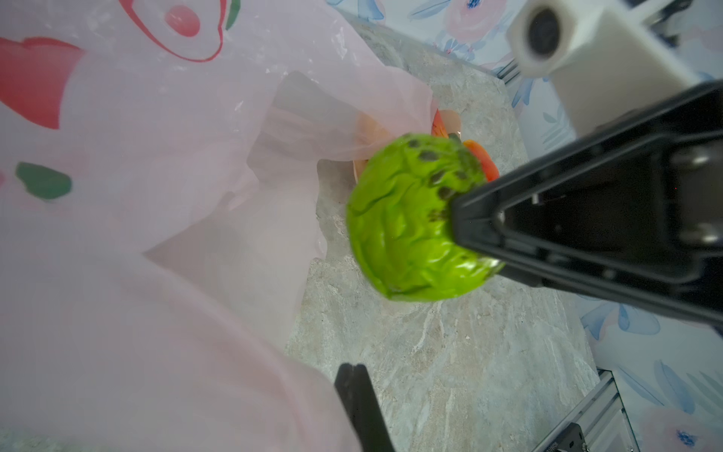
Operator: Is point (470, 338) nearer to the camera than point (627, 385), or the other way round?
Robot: point (470, 338)
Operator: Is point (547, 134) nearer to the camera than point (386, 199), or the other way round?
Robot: point (386, 199)
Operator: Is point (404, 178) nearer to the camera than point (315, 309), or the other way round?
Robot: point (404, 178)
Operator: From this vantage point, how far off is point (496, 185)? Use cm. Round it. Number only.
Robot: 9
